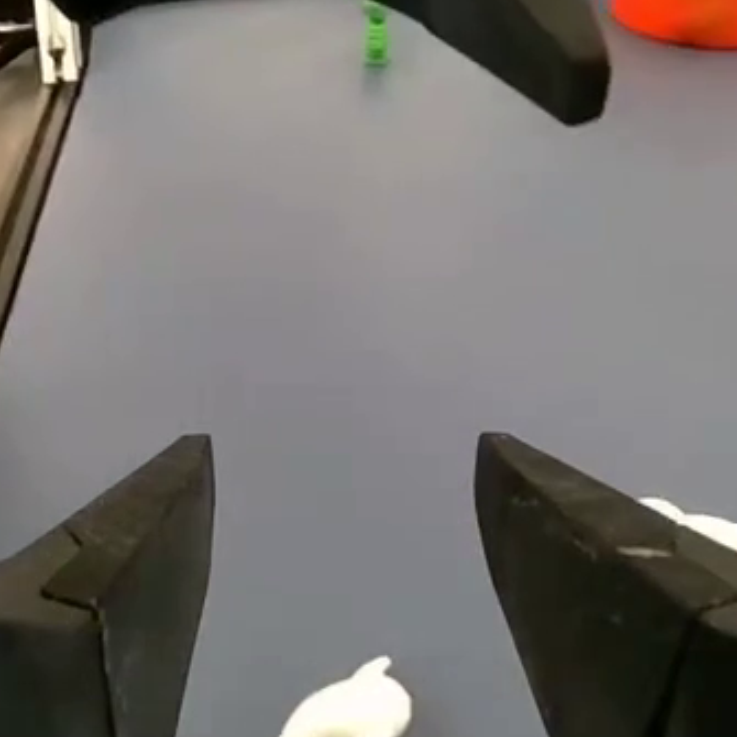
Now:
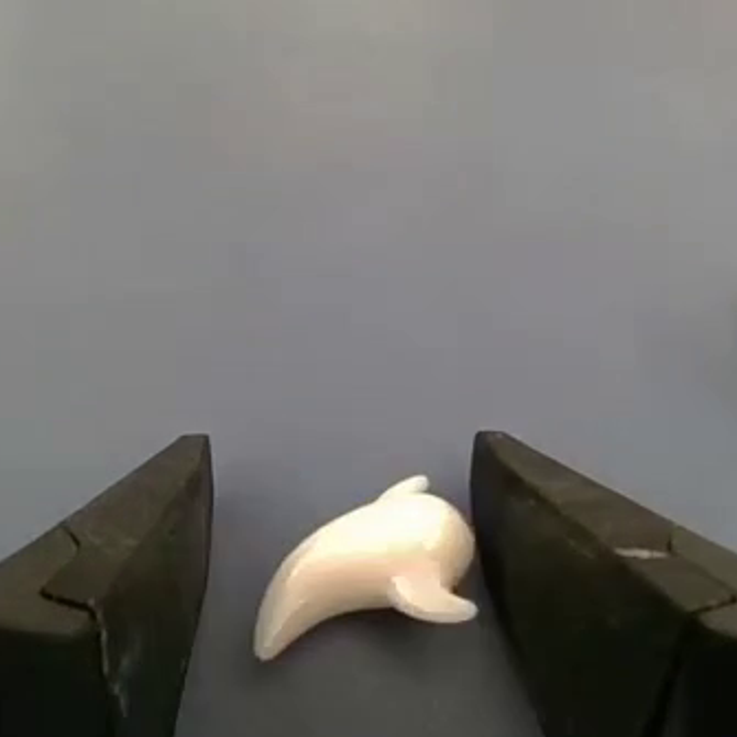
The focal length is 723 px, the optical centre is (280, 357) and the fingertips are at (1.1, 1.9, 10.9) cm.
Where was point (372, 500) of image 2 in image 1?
[349, 676]
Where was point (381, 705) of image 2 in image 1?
out of view
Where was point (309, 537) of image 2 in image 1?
[302, 703]
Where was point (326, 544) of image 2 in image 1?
[311, 711]
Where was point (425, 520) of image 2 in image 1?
[384, 699]
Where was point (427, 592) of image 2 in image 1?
out of view
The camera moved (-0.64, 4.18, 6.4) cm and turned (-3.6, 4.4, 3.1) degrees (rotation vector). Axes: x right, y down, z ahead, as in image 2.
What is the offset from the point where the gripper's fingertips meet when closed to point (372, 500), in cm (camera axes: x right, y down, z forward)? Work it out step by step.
In image 1: (349, 676)
Lens distortion: small
With the camera's turn undone = (349, 676) rotated by (3.6, -4.4, -3.1) degrees = (308, 619)
Shift in y = 619 - 500 = 119 px
Pixels from centre = 619 - 357 = 262 px
Depth = (focal length * move down - pixels from centre * move ahead) / shift = (723 * 4.18 - 262 * 6.4) / 119 = (3022.14 - 1676.8) / 119 = 1345.34 / 119 = 11.3 cm
Right of the camera = (x - centre x) * depth / focal length = (372 - 280) * 11.3 / 723 = 1.4 cm
Down from the camera = (y - centre y) * depth / focal length = (500 - 357) * 11.3 / 723 = 2.2 cm
From the fingertips = (right, down, depth) - fingertips = (1.4, 2.2, 11.3) - (1.1, 1.9, 10.9) = (0.3, 0.3, 0.4) cm
Between the fingers? yes
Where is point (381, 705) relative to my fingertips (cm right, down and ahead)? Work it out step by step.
In image 1: out of view, so can't triangulate
Depth by eye ~ 9.3 cm
Right of the camera = (x - centre x) * depth / focal length = (381 - 280) * 9.3 / 723 = 1.3 cm
Down from the camera = (y - centre y) * depth / focal length = (705 - 357) * 9.3 / 723 = 4.5 cm
From the fingertips = (right, down, depth) - fingertips = (1.3, 4.5, 9.3) - (1.1, 1.9, 10.9) = (0.2, 2.6, -1.6) cm
Between the fingers? no
